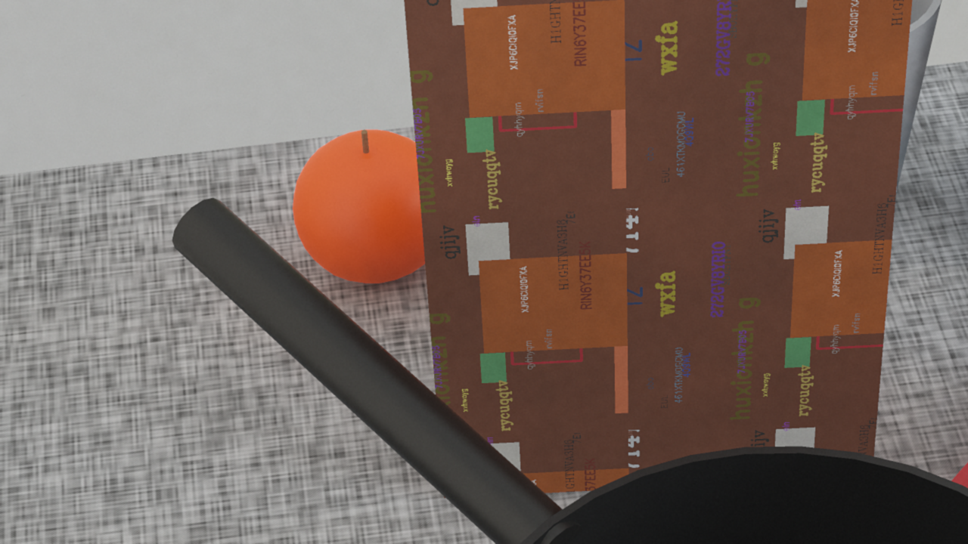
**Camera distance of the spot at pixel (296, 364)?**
1.025 m.

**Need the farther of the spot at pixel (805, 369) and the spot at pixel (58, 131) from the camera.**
The spot at pixel (58, 131).

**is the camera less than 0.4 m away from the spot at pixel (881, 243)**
Nope.

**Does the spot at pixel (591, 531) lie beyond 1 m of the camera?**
Nope.

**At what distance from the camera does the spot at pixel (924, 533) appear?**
0.829 m.

